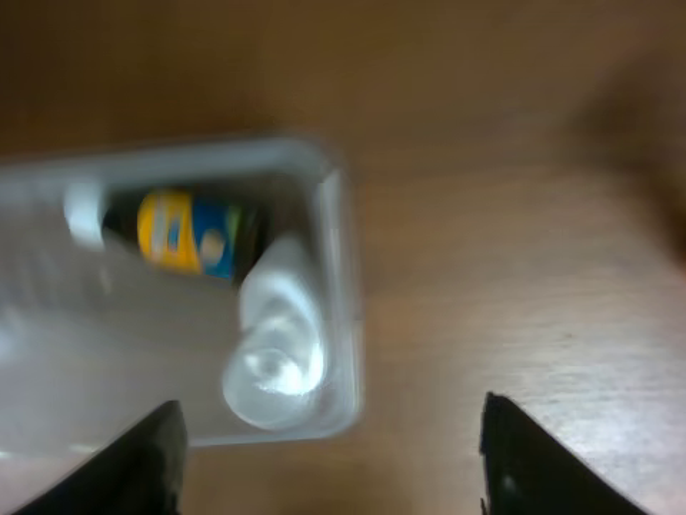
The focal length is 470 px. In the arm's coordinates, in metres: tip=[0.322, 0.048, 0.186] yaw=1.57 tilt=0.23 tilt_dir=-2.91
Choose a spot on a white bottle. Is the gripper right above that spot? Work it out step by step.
White bottle: at (277, 365)
Spot straight below the gripper: (335, 247)
Error right in the image: about -0.018 m
Error up in the image: about -0.018 m
Image right, in the arm's axes = (cos(yaw), sin(yaw)) = (cos(1.57), sin(1.57)) = (0.001, 1.000)
Image up, in the arm's axes = (-sin(yaw), cos(yaw)) = (-1.000, 0.001)
Move = error right * image right + error up * image up = -0.018 * (0.001, 1.000) + (-0.018) * (-1.000, 0.001) = (0.018, -0.018) m
New position = tip + move = (0.322, 0.048) + (0.018, -0.018) = (0.340, 0.030) m
Distance to move = sqrt(0.018^2 + (-0.018)^2) = 0.025 m
Lined up (within 0.02 m)? 0.025 >= 0.02, so no
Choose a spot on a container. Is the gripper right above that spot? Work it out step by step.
Container: at (36, 336)
Spot straight below the gripper: (335, 247)
Error right in the image: about -0.207 m
Error up in the image: about -0.067 m
Image right, in the arm's axes = (cos(yaw), sin(yaw)) = (cos(1.57), sin(1.57)) = (0.001, 1.000)
Image up, in the arm's axes = (-sin(yaw), cos(yaw)) = (-1.000, 0.001)
Move = error right * image right + error up * image up = -0.207 * (0.001, 1.000) + (-0.067) * (-1.000, 0.001) = (0.067, -0.207) m
New position = tip + move = (0.322, 0.048) + (0.067, -0.207) = (0.389, -0.159) m
Distance to move = sqrt(0.067^2 + (-0.207)^2) = 0.218 m
Lined up (within 0.02 m)? 0.218 >= 0.02, so no
